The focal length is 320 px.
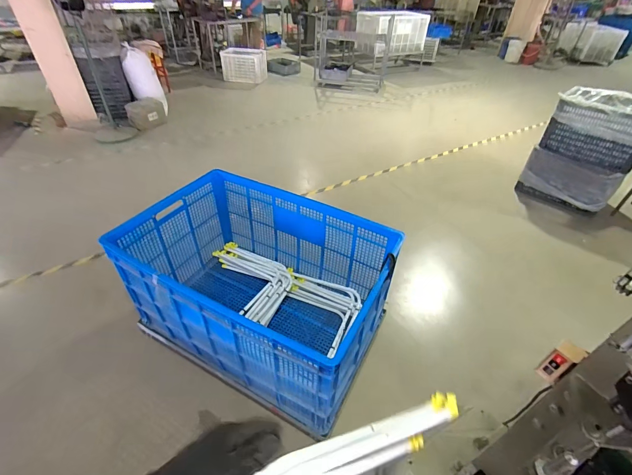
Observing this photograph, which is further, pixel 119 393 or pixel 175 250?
pixel 175 250

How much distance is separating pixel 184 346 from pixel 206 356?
0.473ft

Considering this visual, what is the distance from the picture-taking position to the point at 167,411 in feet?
4.655

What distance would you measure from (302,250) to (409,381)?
1.002 m

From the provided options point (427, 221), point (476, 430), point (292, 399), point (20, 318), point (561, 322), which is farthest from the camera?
point (427, 221)

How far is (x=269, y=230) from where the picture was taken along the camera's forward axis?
183.7 centimetres

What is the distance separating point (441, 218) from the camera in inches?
98.59

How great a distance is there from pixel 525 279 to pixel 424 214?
0.916 metres

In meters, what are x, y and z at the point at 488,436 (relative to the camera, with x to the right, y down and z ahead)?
(0.710, 0.817, 1.329)

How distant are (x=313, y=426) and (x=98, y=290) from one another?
64.50 inches

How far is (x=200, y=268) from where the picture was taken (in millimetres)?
1940

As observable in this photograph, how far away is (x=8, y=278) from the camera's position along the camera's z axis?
211.4 centimetres

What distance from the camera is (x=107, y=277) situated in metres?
2.097

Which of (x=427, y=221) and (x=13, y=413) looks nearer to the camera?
(x=13, y=413)

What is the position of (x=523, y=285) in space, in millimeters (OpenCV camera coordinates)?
(1208, 278, 1883)

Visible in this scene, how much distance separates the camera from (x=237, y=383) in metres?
1.440

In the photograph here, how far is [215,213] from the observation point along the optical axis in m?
1.888

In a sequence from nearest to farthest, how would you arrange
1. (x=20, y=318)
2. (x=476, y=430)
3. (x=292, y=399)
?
(x=292, y=399) → (x=476, y=430) → (x=20, y=318)

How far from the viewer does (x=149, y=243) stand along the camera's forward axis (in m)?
1.495

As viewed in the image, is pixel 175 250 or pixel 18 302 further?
pixel 18 302

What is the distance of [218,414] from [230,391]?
10.3cm

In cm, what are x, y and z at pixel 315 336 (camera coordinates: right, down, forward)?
(-0.4, 50.1, 164.0)

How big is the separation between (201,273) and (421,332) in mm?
1362
